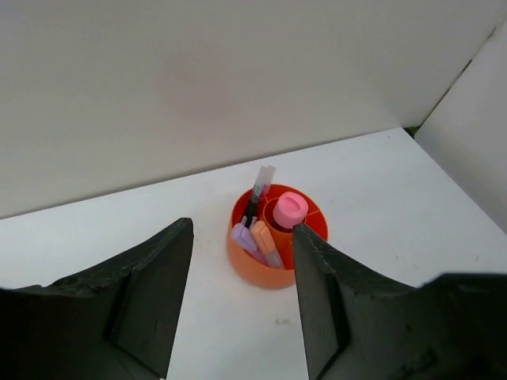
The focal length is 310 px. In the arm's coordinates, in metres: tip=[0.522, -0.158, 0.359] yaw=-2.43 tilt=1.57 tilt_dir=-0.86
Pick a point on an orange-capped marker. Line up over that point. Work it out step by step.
Orange-capped marker: at (261, 233)
Spot straight below the gripper: (196, 365)
Offset right in the picture ≈ 0.062 m
Offset up in the picture ≈ 0.136 m
Picture right, in the arm's axes = (cos(yaw), sin(yaw)) = (cos(-2.43), sin(-2.43)) = (-0.757, -0.653)
Picture up, in the arm's axes = (-sin(yaw), cos(yaw)) = (0.653, -0.757)
Move = offset right * picture right + offset up * picture up = 0.062 * (-0.757, -0.653) + 0.136 * (0.653, -0.757) = (0.042, -0.143) m
New position = tip + move = (0.522, -0.158) + (0.042, -0.143) = (0.564, -0.301) m
Distance to move = sqrt(0.042^2 + (-0.143)^2) = 0.149 m
Lined up already (within 0.02 m)? 0.149 >= 0.02, so no
